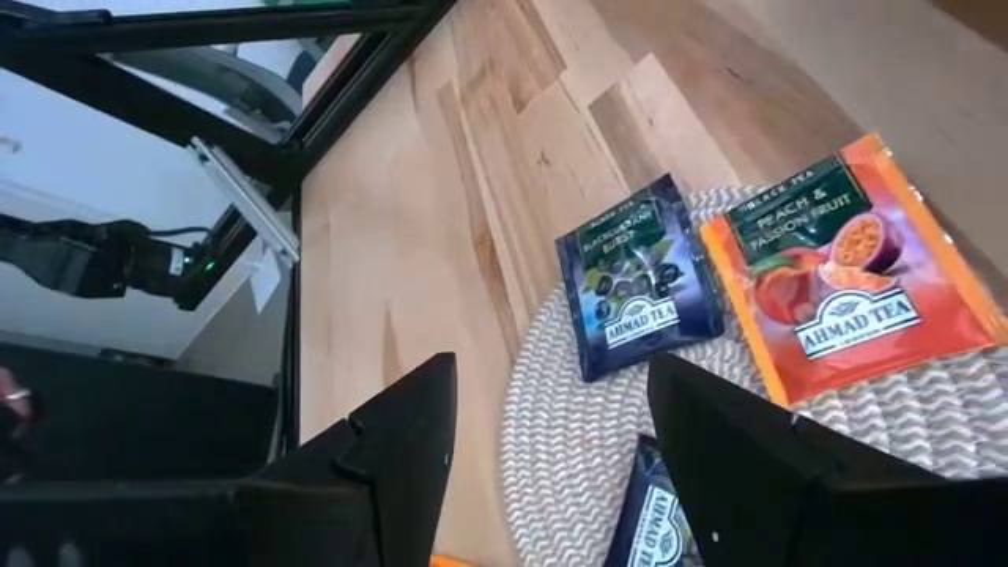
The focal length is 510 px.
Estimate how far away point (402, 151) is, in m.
0.427
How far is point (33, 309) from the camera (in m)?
2.874
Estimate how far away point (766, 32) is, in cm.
22.9
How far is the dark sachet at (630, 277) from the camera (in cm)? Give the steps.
Real size ≈ 6.7 cm
Edges: (567, 300), (705, 251)
Apparent size = √((705 - 567)² + (300 - 251)²) = 146 px
Depth = focal length × real size / apparent size = 510 × 6.7 / 146 = 23.4 cm
